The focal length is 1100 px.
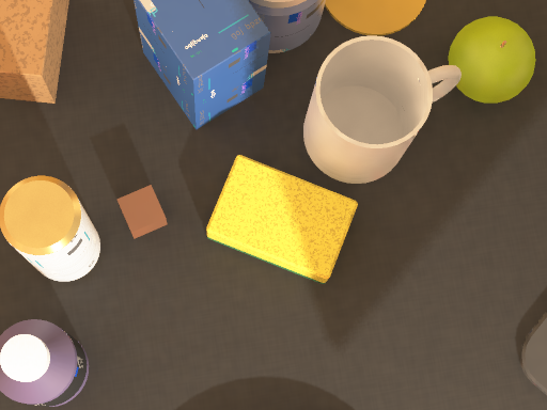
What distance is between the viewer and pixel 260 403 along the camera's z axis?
832 mm

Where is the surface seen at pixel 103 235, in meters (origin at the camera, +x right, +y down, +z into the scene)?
(-0.132, 0.023, 0.851)

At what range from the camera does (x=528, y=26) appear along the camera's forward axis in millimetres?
906

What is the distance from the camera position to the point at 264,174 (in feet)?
2.74

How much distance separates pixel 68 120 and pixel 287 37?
0.605 ft

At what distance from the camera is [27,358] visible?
710mm

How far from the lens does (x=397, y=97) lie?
86.1cm

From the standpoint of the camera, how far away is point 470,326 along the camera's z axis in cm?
85.2

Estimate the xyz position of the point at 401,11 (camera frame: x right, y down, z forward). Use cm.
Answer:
(10.5, -15.9, 89.8)

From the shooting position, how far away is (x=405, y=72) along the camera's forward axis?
2.659 ft

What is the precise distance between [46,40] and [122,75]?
0.278 ft

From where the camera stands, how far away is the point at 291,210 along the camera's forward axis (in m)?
0.83

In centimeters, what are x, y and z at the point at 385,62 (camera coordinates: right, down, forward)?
(8.4, -10.7, 81.8)

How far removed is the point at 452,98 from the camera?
88.9 cm

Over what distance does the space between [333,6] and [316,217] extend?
0.604ft
